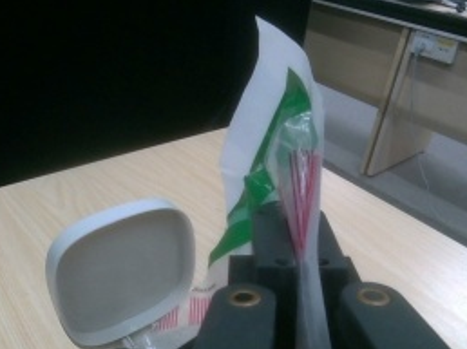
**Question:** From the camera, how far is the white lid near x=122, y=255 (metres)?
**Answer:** I'd estimate 0.190m.

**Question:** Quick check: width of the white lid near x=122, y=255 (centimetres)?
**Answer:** Around 7.5cm, I'd say.

